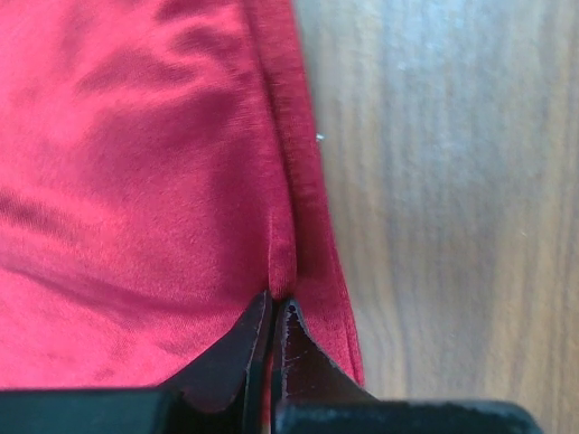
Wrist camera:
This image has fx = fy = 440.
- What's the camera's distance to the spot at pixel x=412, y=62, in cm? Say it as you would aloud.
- Twelve centimetres.
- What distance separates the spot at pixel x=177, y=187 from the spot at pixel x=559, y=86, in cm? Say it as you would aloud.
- Eleven centimetres.
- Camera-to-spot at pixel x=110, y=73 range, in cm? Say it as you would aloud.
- Thirteen centimetres.
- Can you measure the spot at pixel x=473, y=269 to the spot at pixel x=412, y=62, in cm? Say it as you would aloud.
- Seven centimetres.
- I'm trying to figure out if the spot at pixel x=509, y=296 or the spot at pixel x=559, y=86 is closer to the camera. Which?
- The spot at pixel x=559, y=86.
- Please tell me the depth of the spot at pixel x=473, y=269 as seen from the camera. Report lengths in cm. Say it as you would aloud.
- Fourteen centimetres.
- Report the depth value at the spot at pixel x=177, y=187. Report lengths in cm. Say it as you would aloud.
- Fourteen centimetres.
